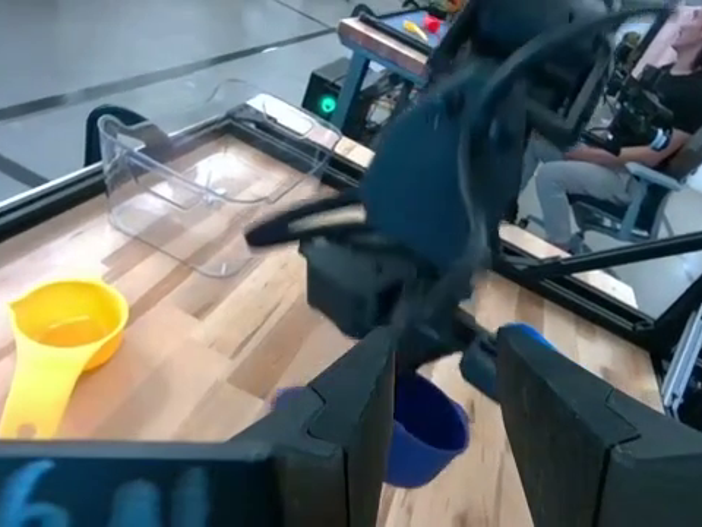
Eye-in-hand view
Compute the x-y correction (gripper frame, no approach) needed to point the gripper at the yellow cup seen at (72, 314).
28.1 centimetres to the left and 10.8 centimetres down
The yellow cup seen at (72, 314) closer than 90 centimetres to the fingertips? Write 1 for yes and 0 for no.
1
